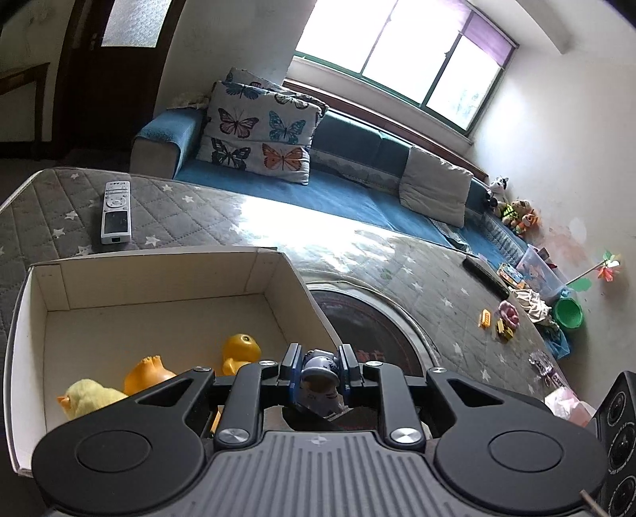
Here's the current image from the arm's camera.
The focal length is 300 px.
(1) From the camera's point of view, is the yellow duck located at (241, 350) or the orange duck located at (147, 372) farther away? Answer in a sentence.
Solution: Comparing how far the orange duck located at (147, 372) and the yellow duck located at (241, 350) are from the camera, the farther is the yellow duck.
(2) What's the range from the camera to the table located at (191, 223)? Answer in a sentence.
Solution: The depth of the table located at (191, 223) is 415 millimeters.
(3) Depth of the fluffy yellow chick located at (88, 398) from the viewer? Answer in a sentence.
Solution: The camera depth at the fluffy yellow chick located at (88, 398) is 138 millimeters.
